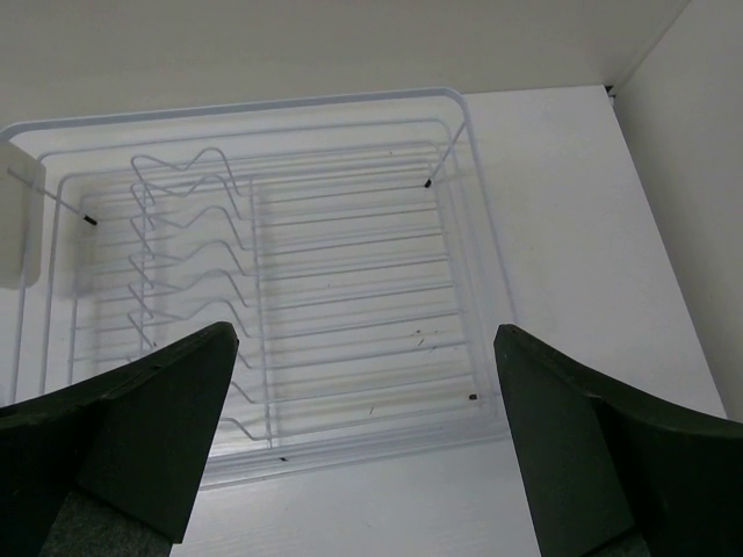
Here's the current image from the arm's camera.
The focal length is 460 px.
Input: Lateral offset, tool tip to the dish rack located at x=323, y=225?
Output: left: 5.8cm
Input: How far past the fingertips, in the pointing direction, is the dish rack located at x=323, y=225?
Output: 27.2cm
